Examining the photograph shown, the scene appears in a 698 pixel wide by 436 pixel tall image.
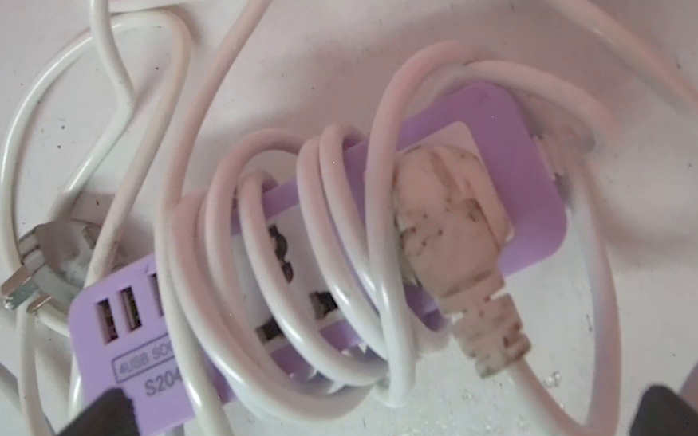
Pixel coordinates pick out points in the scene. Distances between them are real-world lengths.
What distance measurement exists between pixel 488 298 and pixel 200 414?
0.308 ft

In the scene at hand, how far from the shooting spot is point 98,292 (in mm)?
194

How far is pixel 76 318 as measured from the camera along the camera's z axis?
19.6 cm

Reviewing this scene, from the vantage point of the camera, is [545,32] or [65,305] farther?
[65,305]

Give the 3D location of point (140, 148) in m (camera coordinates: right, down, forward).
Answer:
(-0.095, -0.032, 0.252)

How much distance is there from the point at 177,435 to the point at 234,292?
0.414 feet

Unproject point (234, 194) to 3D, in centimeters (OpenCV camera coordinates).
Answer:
(-3.5, -0.8, 16.7)

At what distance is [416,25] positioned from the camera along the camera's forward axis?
19.6cm

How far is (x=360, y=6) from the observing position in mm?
204

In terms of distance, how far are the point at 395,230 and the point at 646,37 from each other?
0.109m

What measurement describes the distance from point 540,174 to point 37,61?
10.46 inches

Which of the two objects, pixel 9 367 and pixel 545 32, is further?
pixel 9 367

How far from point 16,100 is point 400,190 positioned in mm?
252

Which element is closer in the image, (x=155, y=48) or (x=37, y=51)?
(x=155, y=48)

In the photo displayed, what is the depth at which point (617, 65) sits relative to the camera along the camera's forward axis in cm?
17.1

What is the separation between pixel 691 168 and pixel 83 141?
0.868 feet

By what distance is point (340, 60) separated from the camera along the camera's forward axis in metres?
0.209

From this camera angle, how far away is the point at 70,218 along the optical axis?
0.910ft

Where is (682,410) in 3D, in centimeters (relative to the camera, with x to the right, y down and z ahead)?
(5.3, 2.8, 8.8)

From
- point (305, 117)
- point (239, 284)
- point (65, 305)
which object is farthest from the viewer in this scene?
point (65, 305)

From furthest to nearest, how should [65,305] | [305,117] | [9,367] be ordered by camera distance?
[9,367], [65,305], [305,117]

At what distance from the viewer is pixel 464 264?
0.122 m

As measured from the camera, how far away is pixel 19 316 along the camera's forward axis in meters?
0.284
